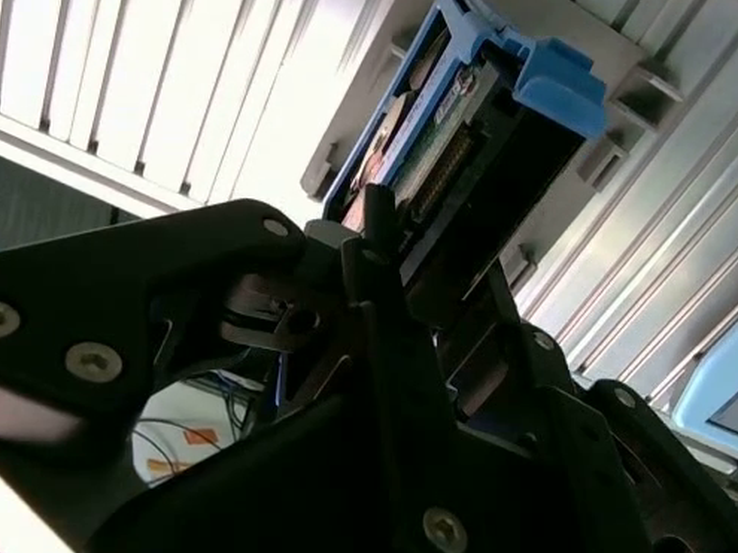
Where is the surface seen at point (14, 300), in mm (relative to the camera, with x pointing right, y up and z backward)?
(-44, -3, -74)

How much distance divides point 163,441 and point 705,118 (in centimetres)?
155.7

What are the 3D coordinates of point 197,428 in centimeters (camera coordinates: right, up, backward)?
(-46.5, -41.3, -159.0)

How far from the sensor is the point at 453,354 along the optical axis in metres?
0.141

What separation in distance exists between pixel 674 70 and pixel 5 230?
1.588m

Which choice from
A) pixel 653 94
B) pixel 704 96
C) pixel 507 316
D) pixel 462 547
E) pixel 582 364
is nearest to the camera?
pixel 462 547

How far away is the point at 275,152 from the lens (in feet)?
1.560

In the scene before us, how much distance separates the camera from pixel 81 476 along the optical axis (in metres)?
0.069

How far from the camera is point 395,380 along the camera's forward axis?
86 mm

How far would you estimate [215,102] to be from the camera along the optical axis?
45.9 centimetres

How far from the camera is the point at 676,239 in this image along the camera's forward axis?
1.594 ft

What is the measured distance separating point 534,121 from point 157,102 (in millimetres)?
409

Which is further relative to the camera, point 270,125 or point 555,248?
point 555,248

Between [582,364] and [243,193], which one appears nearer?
[243,193]

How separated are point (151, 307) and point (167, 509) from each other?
0.033m

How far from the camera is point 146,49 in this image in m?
0.443

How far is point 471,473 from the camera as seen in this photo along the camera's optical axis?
0.076 m

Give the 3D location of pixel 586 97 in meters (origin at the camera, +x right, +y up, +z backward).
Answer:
(0.042, 0.034, -0.114)

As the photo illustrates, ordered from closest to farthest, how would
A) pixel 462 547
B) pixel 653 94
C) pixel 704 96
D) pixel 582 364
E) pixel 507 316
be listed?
pixel 462 547, pixel 507 316, pixel 653 94, pixel 704 96, pixel 582 364

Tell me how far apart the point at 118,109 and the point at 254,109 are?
108 millimetres

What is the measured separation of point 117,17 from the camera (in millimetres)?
433

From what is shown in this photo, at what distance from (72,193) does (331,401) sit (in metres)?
1.549

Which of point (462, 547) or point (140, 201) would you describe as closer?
point (462, 547)
